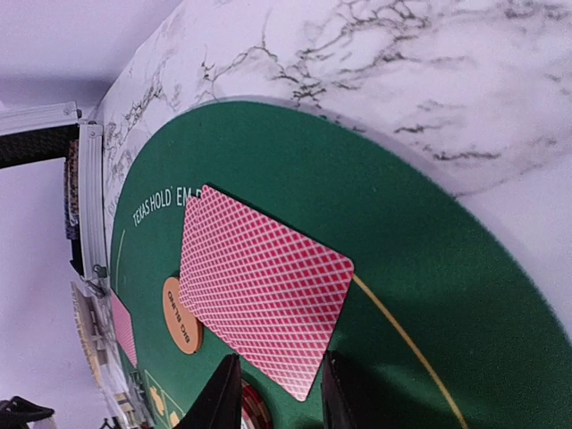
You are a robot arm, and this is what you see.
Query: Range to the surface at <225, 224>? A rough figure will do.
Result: 134 mm.
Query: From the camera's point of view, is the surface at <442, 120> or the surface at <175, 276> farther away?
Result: The surface at <175, 276>.
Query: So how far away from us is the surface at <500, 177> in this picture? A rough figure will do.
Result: 59 mm.
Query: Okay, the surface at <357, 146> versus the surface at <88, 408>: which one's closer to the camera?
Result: The surface at <357, 146>.
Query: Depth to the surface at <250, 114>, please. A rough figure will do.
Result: 122 mm.
